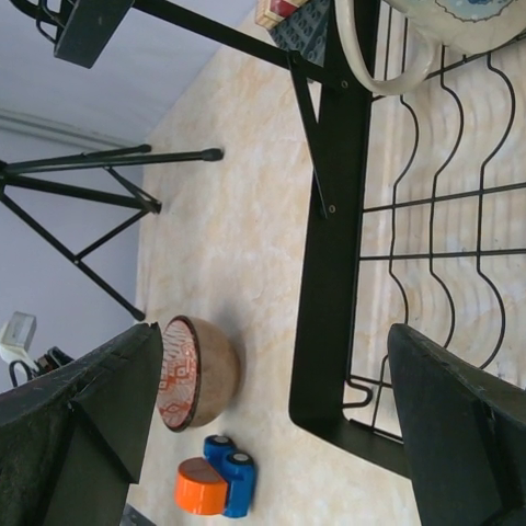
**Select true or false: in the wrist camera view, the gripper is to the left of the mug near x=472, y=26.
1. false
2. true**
2

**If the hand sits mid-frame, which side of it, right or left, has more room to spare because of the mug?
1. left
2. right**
1

